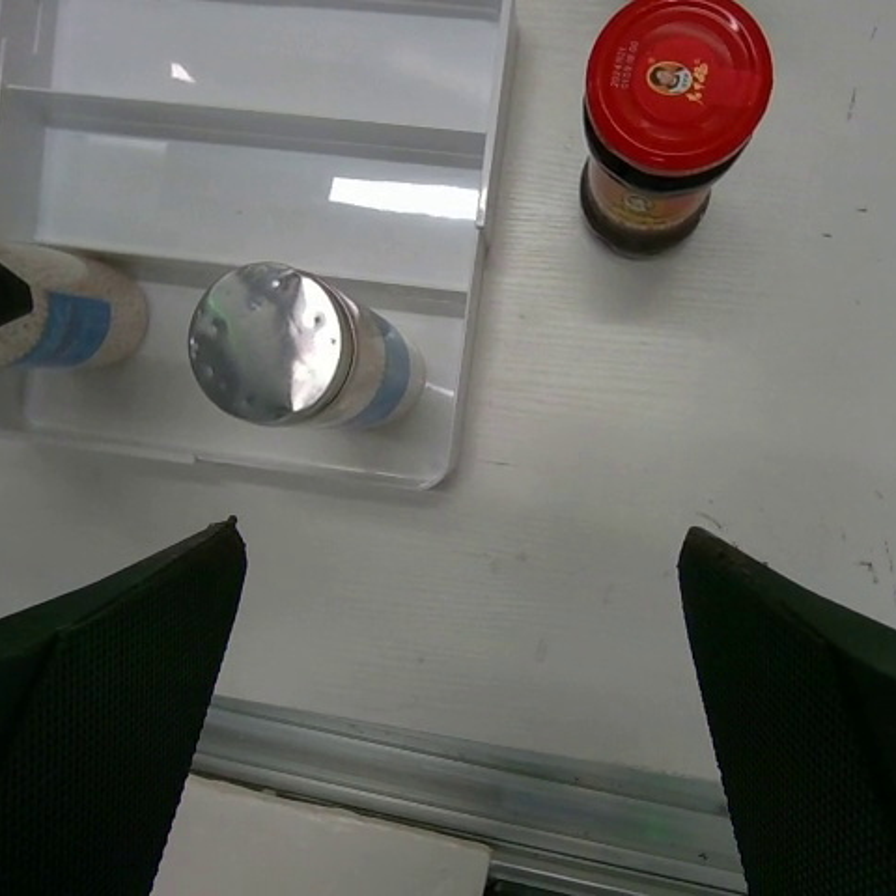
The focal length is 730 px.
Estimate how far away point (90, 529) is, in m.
0.430
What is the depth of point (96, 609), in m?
0.097
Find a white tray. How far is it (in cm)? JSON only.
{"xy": [183, 140], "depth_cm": 41.1}
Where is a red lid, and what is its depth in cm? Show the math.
Location: (678, 92)
Edge pixels: (587, 87), (771, 87)
Size in the image = 771 - 587 = 184 px
Real size ≈ 6.5 cm
Distance = focal length * real size / size in the image = 730 * 6.5 / 184 = 25.8 cm
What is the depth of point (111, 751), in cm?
9.8
